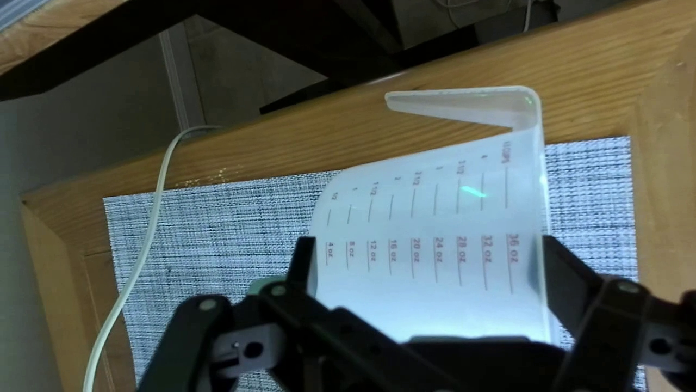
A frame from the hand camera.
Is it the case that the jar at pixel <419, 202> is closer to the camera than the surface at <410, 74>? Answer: Yes.
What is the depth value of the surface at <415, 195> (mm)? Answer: From the lens, the surface at <415, 195> is about 190 millimetres away.
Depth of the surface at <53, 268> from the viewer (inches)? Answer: The distance between the lens and the surface at <53, 268> is 17.5 inches.
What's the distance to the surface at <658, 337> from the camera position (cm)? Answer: The surface at <658, 337> lies at roughly 11.3 centimetres from the camera.
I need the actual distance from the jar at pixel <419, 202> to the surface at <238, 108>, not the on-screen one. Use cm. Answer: In the real scene, the jar at pixel <419, 202> and the surface at <238, 108> are separated by 102.7 centimetres, point to point.
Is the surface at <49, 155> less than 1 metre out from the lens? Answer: Yes.
